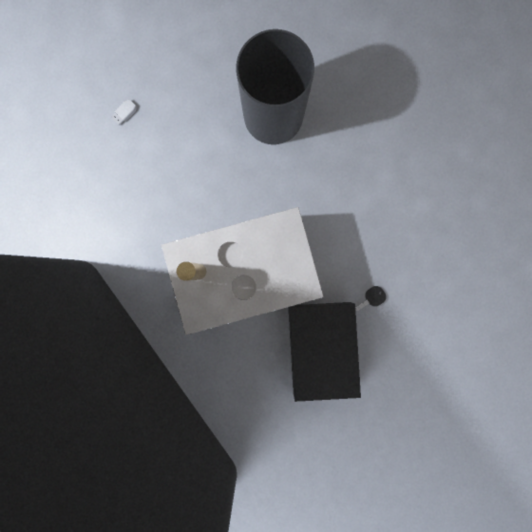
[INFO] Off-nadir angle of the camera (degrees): 1
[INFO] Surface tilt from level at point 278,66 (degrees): 90
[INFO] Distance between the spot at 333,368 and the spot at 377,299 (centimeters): 10.7
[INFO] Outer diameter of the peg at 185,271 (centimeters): 1.9
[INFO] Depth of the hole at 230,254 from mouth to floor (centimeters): 1.0
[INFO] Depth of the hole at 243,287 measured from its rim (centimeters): 0.9
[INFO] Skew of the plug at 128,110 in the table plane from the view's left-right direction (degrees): 46
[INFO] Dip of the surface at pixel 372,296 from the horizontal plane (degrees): 0
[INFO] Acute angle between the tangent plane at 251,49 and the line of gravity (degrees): 0
